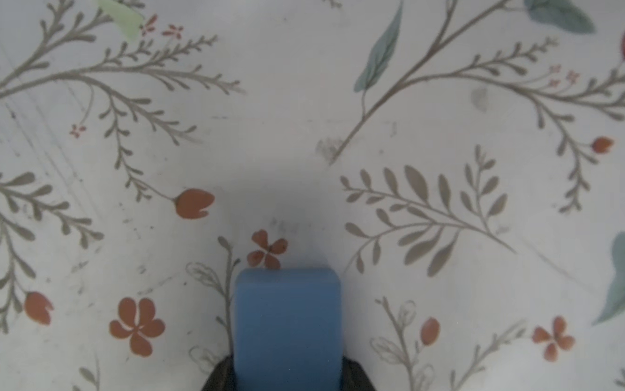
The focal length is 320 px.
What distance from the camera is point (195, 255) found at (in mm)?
96

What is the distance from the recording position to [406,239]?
100 millimetres

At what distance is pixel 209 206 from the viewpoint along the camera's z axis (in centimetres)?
9.6

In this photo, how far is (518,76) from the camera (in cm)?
10.2

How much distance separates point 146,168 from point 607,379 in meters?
0.157

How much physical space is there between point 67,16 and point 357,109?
0.093 metres

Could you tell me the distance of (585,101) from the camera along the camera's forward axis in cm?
10.3

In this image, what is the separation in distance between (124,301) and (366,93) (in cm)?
9.6

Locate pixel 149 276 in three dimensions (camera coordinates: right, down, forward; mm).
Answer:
(-51, 23, 95)

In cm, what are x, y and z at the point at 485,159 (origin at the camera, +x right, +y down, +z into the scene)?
(5.3, -1.0, 10.1)

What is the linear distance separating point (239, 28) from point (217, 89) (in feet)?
0.062

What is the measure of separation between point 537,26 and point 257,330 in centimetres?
11.9

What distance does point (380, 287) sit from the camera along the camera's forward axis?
3.93 inches

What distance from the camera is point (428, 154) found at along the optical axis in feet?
0.329

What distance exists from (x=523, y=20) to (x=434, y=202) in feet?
0.193

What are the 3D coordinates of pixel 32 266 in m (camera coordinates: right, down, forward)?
(-0.087, 0.021, 0.092)

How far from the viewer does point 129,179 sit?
0.094 m

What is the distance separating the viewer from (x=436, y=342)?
0.332ft
